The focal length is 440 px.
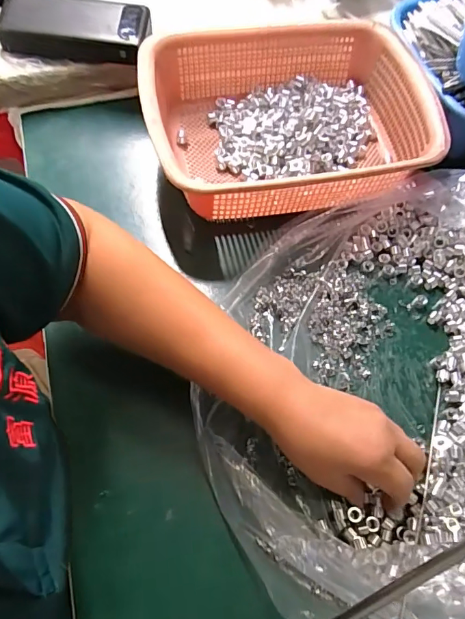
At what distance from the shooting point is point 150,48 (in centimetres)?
49.1

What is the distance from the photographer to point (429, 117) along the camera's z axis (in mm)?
471

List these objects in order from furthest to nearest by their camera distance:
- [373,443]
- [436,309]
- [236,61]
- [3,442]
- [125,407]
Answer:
[236,61]
[436,309]
[125,407]
[373,443]
[3,442]

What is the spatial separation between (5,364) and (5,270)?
5.5 centimetres

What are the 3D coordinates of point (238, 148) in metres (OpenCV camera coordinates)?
(0.009, -0.172, 0.520)

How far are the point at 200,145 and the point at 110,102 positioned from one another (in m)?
0.123

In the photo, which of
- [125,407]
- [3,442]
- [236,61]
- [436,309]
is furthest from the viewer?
[236,61]

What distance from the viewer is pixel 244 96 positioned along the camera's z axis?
0.557m

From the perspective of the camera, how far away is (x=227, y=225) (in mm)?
493

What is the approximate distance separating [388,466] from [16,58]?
1.817ft

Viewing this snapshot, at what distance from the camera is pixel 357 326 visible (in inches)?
17.08

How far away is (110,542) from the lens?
336mm

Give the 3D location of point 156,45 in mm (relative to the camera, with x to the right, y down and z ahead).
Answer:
(-74, -260, 494)

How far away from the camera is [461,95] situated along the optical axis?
19.33 inches

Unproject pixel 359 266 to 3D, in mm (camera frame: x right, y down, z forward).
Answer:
(136, -40, 467)

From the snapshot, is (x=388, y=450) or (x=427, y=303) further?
(x=427, y=303)

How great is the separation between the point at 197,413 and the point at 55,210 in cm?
19.2

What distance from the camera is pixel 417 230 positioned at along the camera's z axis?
1.561 ft

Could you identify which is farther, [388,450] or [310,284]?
[310,284]

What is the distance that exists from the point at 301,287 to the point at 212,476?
207mm

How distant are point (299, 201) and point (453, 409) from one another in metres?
0.258

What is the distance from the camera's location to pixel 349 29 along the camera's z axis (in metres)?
0.537

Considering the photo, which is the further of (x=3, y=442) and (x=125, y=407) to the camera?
(x=125, y=407)
